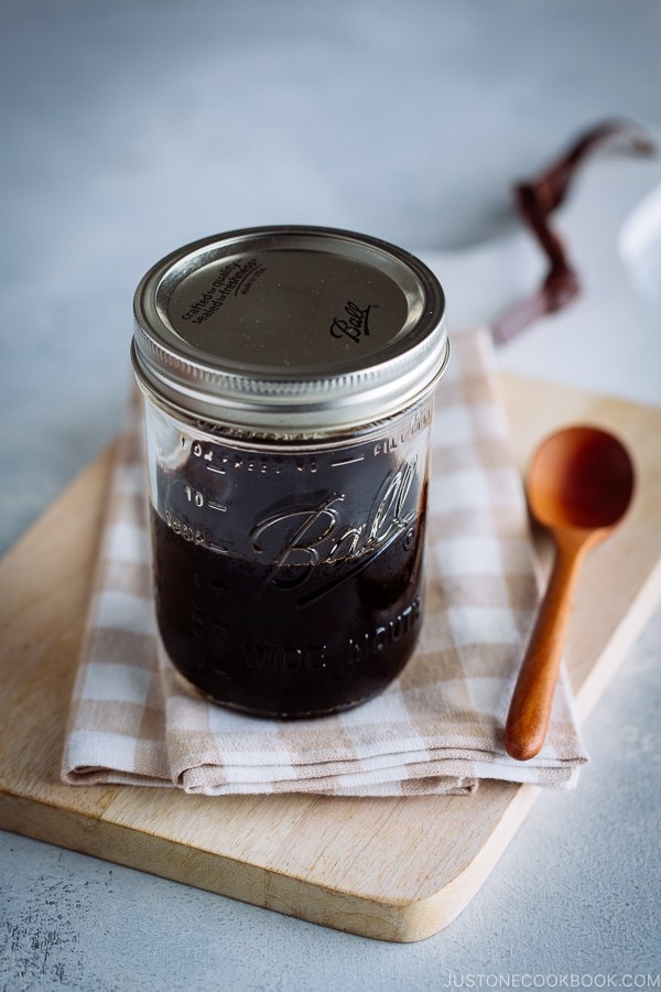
Question: Set the gripper width for the mason jar at column 288, row 461: how wide is it, in centimetres?
Answer: 8.0 cm

Question: how long the silver metal lid in real life
(Unit: centimetres)
Answer: 8.7 cm

Question: would the folded cloth at column 383, row 728 be more than 8 cm across
Return a boolean.
Answer: True

Question: Ignore everything else; how wide is the spoon handle, in centimetres?
Answer: 1.1 cm

Question: open gripper how much for the dark brown sauce, in centimetres?
Answer: 7.9 cm

Question: What depth does the camera see the silver metal lid at, in centimetres?
Answer: 48.5 cm

